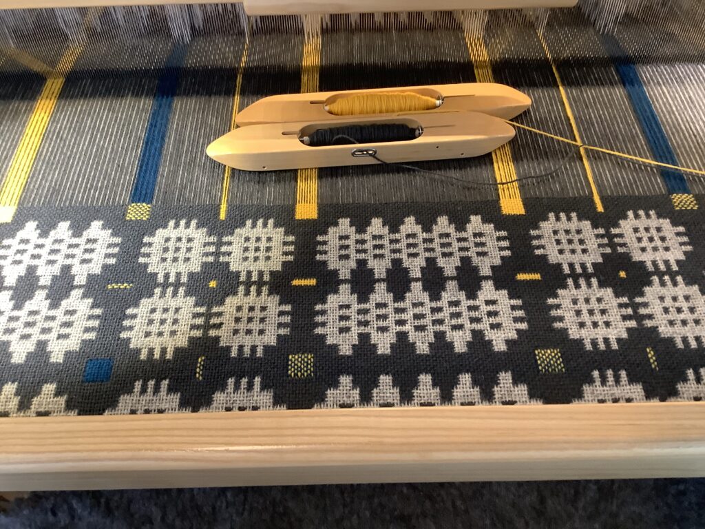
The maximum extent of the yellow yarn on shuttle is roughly 0.108 metres.
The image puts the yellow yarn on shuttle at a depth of 0.700 metres.
